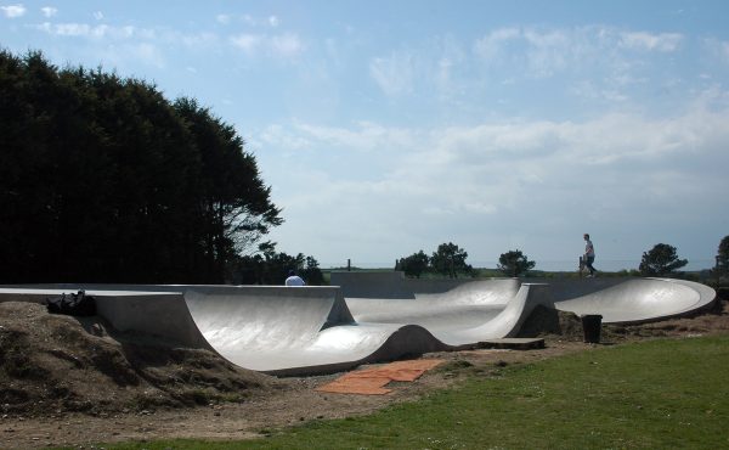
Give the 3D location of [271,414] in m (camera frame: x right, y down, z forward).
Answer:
(-1.05, 2.13, 8.62)

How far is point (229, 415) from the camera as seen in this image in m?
8.48

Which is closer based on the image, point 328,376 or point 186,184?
point 328,376

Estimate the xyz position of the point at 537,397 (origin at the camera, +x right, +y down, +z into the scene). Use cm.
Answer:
(212, 211, 938)

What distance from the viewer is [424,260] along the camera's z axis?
4816cm

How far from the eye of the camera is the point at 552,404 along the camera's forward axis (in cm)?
883

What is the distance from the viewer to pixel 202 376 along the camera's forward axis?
9602 millimetres

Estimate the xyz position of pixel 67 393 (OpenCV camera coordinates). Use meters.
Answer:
(-3.11, 1.76, 8.01)

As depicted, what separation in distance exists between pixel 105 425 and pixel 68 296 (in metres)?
3.31

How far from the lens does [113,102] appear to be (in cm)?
3039

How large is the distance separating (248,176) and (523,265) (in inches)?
623

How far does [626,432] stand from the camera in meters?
7.28

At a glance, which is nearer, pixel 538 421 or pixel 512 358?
pixel 538 421

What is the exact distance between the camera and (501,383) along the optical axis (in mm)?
10570

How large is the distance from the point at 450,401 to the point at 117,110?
24999mm

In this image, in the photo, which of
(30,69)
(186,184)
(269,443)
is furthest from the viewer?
(186,184)

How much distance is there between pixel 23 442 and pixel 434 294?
19776 mm

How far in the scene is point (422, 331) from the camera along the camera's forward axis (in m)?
14.4

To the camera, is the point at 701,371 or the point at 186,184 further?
the point at 186,184

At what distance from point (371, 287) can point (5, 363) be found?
17661 mm

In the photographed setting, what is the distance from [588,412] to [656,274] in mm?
26613

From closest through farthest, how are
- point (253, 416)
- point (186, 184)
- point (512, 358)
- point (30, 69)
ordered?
point (253, 416) < point (512, 358) < point (30, 69) < point (186, 184)

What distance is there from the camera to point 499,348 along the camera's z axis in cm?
1534
